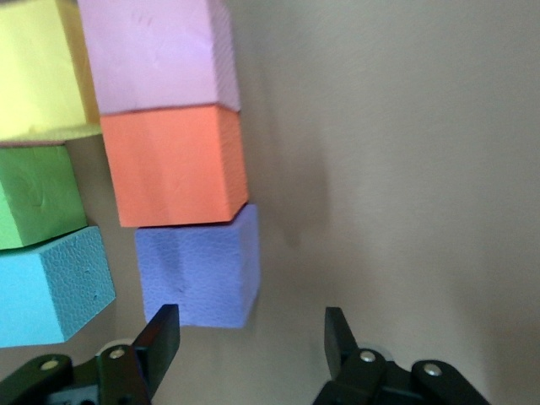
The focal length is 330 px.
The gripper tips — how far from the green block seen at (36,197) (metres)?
0.156 metres.
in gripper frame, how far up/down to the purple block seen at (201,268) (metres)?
Up by 0.028 metres.
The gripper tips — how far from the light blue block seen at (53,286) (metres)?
0.125 metres.
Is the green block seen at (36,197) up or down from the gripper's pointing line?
Up.
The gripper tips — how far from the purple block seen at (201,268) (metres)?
0.041 metres.
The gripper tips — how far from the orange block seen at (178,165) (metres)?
0.091 metres.
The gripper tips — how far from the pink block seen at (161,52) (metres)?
0.143 metres.
